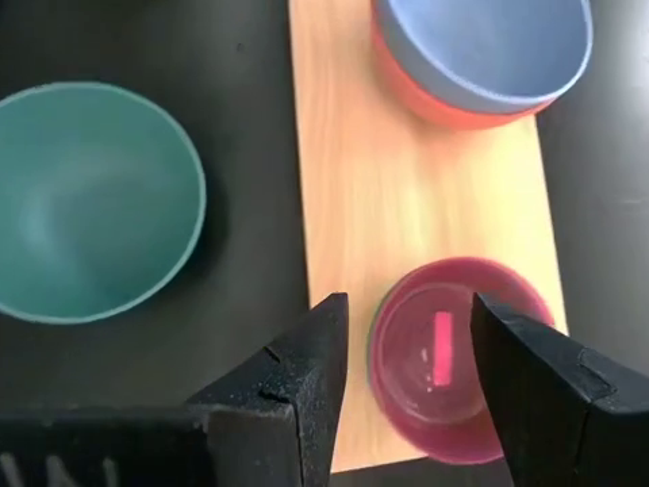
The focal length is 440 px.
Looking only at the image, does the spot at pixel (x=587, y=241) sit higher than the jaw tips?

yes

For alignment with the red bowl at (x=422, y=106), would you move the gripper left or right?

right

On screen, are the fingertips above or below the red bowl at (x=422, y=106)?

below

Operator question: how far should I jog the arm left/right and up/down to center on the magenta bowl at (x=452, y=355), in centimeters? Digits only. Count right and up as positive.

+4.0, -12.1

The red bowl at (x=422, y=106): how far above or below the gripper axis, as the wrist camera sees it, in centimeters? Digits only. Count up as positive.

+3.7

